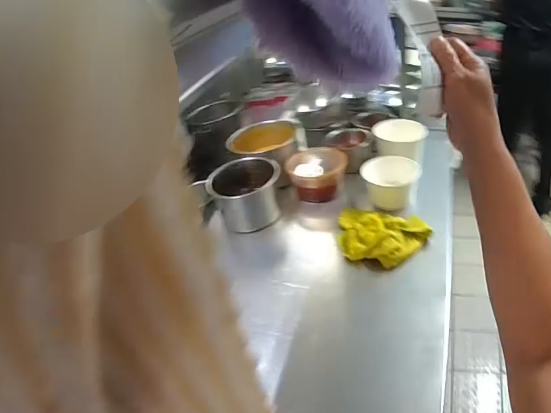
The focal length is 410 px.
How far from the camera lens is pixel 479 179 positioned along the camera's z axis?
1.108 feet

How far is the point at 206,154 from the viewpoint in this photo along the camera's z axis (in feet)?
5.347

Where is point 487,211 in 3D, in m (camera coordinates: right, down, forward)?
(0.191, 0.001, 0.334)

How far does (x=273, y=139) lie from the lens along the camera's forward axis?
1142mm

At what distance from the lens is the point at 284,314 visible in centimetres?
77.8

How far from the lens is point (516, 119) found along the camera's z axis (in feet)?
5.779

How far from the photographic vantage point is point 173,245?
3.90 inches

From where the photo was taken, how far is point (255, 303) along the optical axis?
2.704ft

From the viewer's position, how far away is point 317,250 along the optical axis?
90.2 centimetres

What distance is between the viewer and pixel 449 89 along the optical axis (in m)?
0.342
